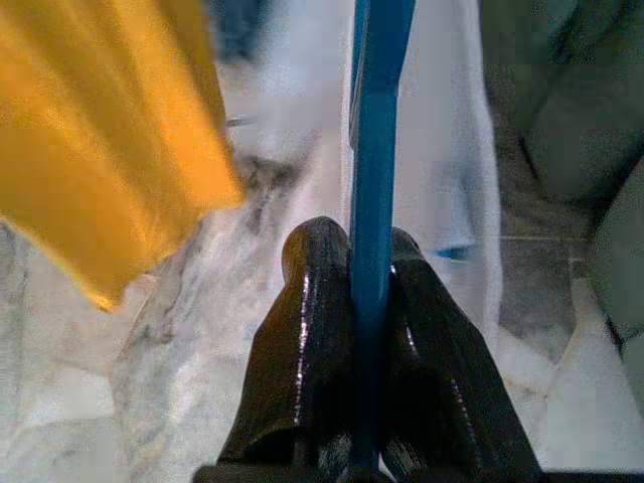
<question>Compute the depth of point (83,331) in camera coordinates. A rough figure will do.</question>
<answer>Approximately 0.80 meters.</answer>
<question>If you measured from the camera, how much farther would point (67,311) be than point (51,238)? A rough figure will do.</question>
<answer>Approximately 0.32 meters.</answer>
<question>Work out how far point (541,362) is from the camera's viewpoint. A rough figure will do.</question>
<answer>Approximately 0.69 meters.</answer>
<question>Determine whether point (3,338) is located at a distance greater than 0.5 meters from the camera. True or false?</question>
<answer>True.</answer>
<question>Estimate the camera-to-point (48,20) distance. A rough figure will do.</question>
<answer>Approximately 0.41 meters.</answer>
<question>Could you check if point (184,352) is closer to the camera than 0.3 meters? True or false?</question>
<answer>False.</answer>
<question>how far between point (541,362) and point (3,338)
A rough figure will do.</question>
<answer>Approximately 1.02 meters.</answer>
